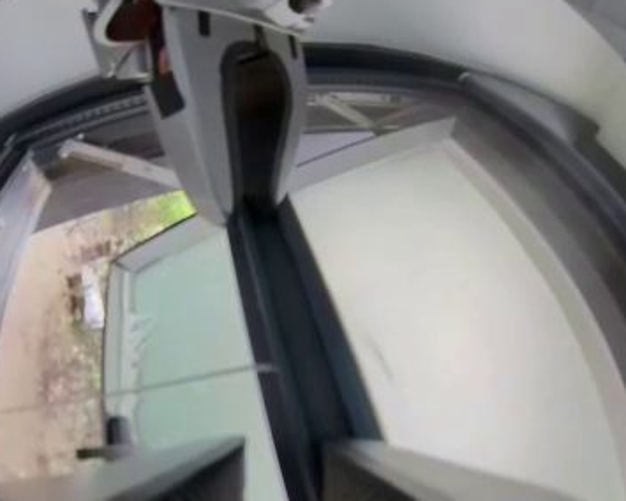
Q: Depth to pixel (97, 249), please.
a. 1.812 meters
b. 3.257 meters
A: a. 1.812 meters
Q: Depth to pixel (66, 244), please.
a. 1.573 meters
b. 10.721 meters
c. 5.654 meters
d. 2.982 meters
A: a. 1.573 meters
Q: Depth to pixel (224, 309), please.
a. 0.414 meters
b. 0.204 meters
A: a. 0.414 meters
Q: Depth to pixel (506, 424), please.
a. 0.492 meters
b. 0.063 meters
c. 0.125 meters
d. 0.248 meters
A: d. 0.248 meters
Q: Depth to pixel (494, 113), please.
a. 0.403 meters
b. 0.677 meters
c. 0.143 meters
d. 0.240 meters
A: a. 0.403 meters
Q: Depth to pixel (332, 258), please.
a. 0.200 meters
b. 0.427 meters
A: b. 0.427 meters
